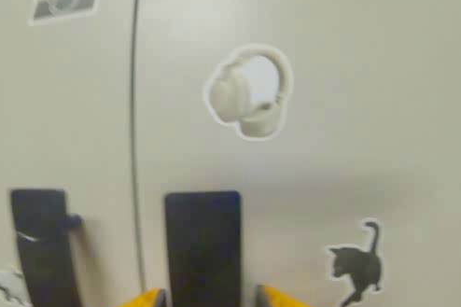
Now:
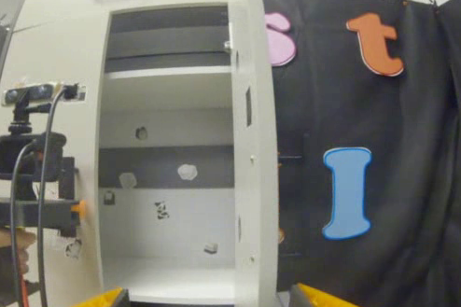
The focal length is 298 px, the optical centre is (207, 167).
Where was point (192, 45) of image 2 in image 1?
out of view
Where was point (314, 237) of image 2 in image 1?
hidden
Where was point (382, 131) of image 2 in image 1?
out of view
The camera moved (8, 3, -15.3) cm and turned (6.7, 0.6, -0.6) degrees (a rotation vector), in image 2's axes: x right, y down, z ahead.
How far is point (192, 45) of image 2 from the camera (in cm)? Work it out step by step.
In image 1: out of view, so can't triangulate
Estimated depth ≈ 65.5 cm
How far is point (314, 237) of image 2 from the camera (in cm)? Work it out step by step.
In image 1: hidden, so can't triangulate
Estimated depth ≈ 65.1 cm
